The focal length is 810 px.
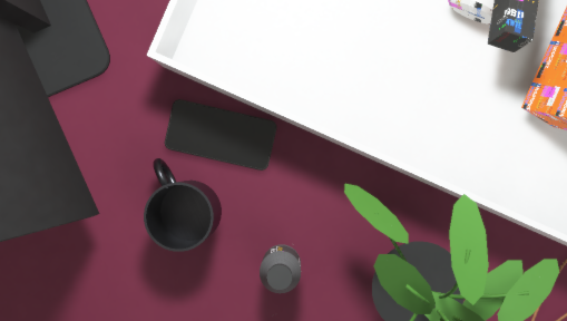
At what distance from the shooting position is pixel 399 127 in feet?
3.584

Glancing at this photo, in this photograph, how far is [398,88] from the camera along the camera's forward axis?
109.2 cm

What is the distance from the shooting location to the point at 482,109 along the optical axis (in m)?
1.090

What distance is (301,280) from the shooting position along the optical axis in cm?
109.8

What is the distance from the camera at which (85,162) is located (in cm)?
110.2

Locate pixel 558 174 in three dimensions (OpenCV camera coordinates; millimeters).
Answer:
(374, 19, 1089)

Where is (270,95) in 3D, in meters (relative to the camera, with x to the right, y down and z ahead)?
(-0.018, -0.087, 1.095)

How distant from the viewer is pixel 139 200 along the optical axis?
43.35 inches

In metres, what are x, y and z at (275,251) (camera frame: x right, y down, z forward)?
(-0.010, 0.114, 1.021)

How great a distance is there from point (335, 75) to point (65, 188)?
15.17 inches

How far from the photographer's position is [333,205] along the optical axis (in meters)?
1.097

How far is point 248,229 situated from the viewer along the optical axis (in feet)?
3.605

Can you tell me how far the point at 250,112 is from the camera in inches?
43.26
